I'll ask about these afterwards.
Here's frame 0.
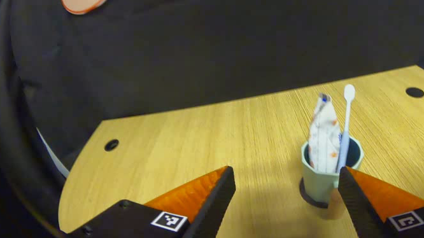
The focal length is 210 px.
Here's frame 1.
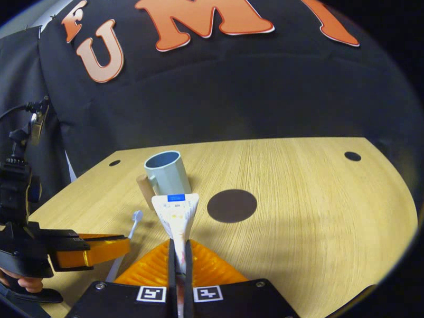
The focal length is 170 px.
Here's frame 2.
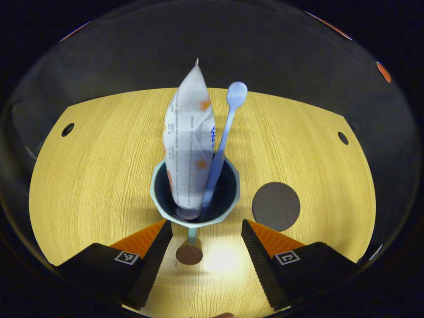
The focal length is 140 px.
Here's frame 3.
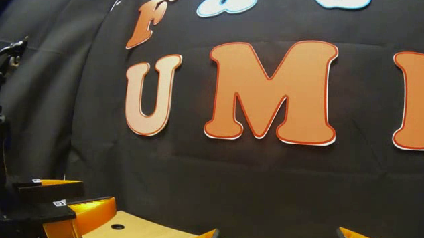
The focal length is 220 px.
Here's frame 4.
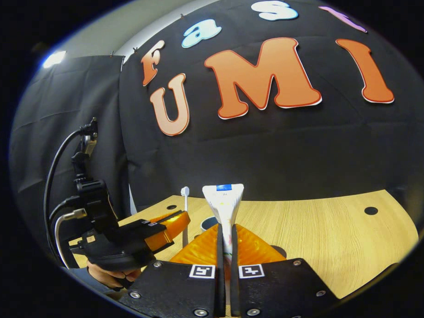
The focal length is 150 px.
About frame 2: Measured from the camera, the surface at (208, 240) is 18.5 cm away.
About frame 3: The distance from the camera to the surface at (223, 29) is 63.8 cm.
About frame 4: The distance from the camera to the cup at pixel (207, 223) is 34.0 cm.
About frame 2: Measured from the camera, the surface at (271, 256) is 7.0 cm away.
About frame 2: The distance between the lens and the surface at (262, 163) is 25.7 cm.
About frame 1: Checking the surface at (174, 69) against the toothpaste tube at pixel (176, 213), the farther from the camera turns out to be the surface at (174, 69).
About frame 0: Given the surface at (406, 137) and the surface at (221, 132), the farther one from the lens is the surface at (221, 132).
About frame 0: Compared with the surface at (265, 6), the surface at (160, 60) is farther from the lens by 12.9 cm.
